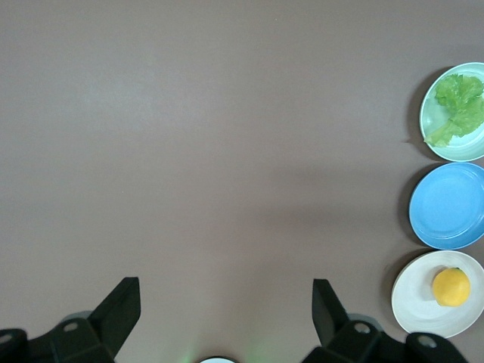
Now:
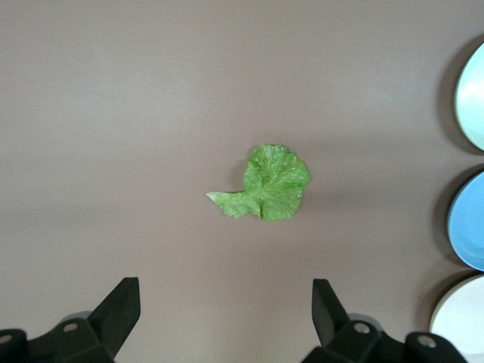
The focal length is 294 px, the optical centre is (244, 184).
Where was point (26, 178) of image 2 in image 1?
[79, 146]
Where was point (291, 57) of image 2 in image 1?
[295, 69]
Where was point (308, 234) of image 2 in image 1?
[298, 210]
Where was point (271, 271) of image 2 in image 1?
[267, 237]
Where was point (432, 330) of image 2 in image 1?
[393, 296]
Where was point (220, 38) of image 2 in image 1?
[242, 50]
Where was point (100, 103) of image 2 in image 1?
[145, 92]
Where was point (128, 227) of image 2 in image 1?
[156, 192]
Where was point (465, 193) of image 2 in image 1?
[423, 186]
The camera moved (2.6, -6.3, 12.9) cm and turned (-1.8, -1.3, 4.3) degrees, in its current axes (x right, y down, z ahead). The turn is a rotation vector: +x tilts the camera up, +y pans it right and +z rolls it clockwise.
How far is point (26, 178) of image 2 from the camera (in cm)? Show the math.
In image 1: (79, 146)
Lens distortion: small
With the camera's turn undone = (79, 146) rotated by (1.8, 1.3, -4.3) degrees = (84, 149)
Parallax in x = 84 - 26 = 58 px
Pixels from centre = 84 - 244 = -160 px
Depth = (focal length * move right - pixels from centre * move ahead) / parallax = (294 * 2.6 - (-160) * 12.9) / 58 = (764.4 - (-2064)) / 58 = 2828.4 / 58 = 48.8 cm
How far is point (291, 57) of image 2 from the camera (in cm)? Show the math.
In image 1: (295, 69)
Lens distortion: small
With the camera's turn undone = (295, 69) rotated by (1.8, 1.3, -4.3) degrees = (293, 54)
Parallax in y = 54 - 57 = -3 px, too small to triangulate
Depth: about 45.3 cm
